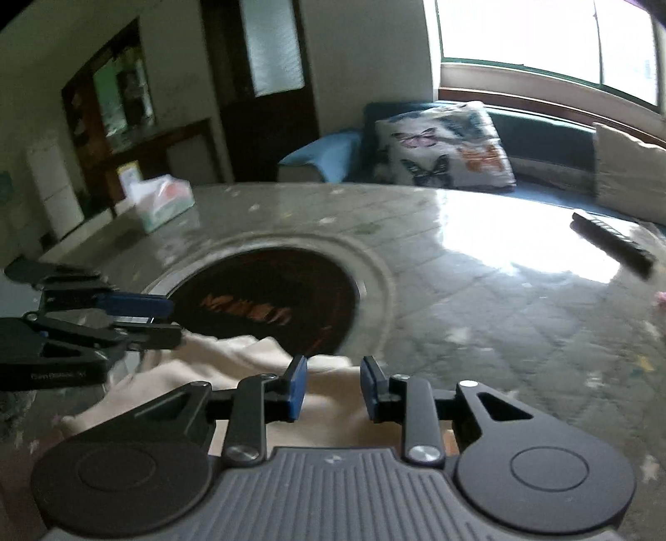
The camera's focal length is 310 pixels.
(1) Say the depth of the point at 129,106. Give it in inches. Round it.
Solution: 93 in
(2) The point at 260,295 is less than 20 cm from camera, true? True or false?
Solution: false
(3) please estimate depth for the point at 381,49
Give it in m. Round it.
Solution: 1.43 m
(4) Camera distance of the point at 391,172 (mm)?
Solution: 1387 mm
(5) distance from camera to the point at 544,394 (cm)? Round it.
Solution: 18 cm
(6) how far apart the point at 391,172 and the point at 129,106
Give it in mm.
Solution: 3048 mm
